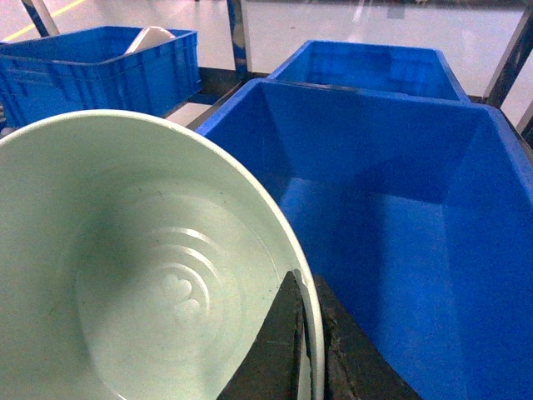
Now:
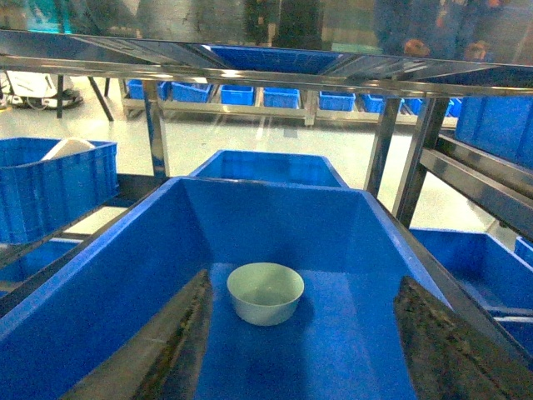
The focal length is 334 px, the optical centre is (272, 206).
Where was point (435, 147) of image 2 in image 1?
out of view
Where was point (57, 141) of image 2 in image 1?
[139, 30]
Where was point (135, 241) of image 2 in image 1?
hidden
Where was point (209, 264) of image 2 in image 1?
[287, 178]
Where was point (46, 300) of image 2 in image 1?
hidden
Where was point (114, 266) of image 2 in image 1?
hidden
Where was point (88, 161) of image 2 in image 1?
[169, 54]
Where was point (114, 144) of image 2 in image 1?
[194, 33]
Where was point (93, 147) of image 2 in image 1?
[174, 37]
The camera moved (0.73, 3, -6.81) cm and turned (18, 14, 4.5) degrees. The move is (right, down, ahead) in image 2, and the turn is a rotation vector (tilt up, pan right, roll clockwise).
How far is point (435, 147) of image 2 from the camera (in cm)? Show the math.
Same point in image 1: out of view, so can't triangulate
Depth by eye ~ 91.7 cm
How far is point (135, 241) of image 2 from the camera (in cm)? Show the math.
Same point in image 1: hidden, so can't triangulate
Depth by eye ~ 41.2 cm
